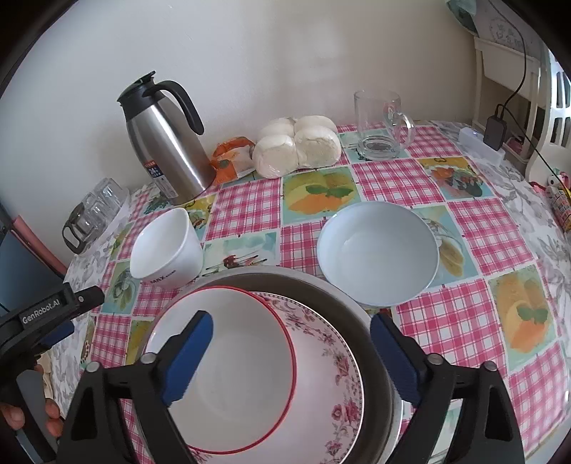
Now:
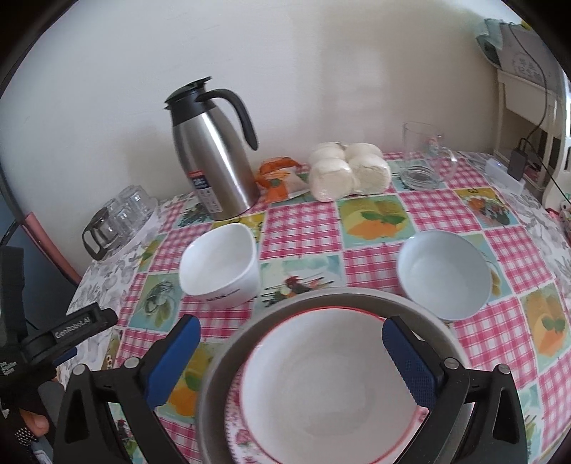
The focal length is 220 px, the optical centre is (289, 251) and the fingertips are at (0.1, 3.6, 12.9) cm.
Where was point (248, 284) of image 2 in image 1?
[184, 265]
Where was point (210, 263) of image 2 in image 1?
[160, 247]
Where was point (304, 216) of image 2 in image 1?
[250, 194]
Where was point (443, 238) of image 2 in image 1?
[383, 210]
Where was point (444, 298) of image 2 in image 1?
[381, 278]
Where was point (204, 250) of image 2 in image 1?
[154, 236]
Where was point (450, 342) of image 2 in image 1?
[364, 326]
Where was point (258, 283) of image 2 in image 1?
[199, 263]
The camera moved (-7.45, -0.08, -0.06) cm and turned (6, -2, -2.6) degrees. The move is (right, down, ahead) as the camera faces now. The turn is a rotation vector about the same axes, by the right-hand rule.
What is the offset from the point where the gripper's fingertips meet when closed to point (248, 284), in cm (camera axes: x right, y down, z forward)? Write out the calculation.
Same point in image 1: (184, 265)
Lens distortion: too large to triangulate
Depth ≈ 25.0 cm
Right of the camera = (x - centre x) · depth / focal length = (248 - 289) · 25.0 / 220 = -4.7 cm
Down from the camera = (y - centre y) · depth / focal length = (284 - 251) · 25.0 / 220 = 3.8 cm
From the fingertips = (right, down, depth) - fingertips = (-4.7, 3.8, 25.0) - (0.1, 3.6, 12.9) = (-4.8, 0.2, 12.1) cm
Would the fingertips close on that exact spot? no
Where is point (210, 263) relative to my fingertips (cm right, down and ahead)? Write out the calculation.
Same point in image 1: (160, 247)
Lens distortion: too large to triangulate
Depth ≈ 31.4 cm
Right of the camera ≈ -11.8 cm
Down from the camera ≈ 1.8 cm
From the fingertips = (right, down, depth) - fingertips = (-11.8, 1.8, 31.4) - (0.1, 3.6, 12.9) = (-11.9, -1.8, 18.5) cm
Would the fingertips close on that exact spot? no
